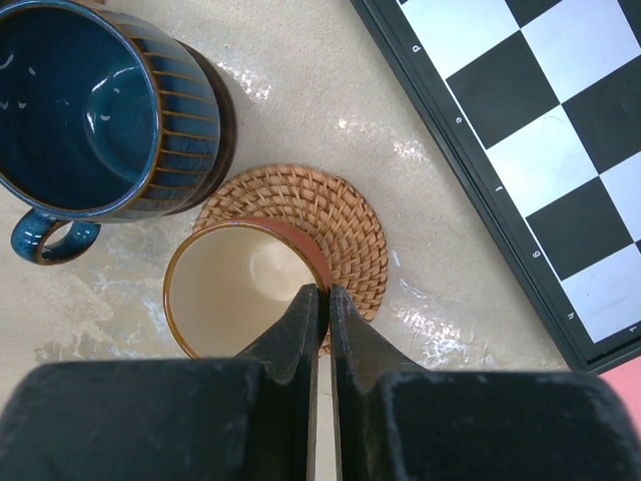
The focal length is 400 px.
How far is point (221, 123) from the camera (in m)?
0.191
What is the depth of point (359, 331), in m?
0.097
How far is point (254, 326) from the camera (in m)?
0.172
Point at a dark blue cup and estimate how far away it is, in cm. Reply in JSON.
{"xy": [116, 134], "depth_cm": 19.7}
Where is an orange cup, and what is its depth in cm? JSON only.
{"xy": [234, 276], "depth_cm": 17.1}
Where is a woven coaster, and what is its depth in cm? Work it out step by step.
Position in the image: (316, 200)
Endpoints: (225, 183), (386, 266)
Span in the image = √((386 − 225)² + (266 − 183)²) = 181 px
Real span ≈ 9.3 cm
Depth = focal length × real span ÷ span in the image = 400 × 9.3 ÷ 181 = 20.6 cm
